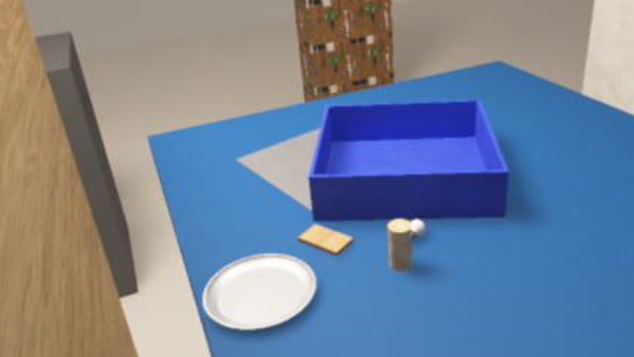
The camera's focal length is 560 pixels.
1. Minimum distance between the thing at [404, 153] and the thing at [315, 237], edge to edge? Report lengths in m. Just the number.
0.018
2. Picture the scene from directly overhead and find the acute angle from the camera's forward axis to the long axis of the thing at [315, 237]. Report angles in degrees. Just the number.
48
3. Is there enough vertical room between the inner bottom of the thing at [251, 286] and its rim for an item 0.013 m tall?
No
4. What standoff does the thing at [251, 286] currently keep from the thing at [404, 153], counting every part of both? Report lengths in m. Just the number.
0.097
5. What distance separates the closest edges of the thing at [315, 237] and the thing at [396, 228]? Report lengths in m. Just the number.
0.065
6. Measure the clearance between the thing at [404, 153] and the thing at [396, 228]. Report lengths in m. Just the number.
0.088
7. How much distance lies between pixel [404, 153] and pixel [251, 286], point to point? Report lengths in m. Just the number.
0.402
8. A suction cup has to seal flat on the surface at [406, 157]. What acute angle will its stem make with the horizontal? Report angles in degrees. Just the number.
90
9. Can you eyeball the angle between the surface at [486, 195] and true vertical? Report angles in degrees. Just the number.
0
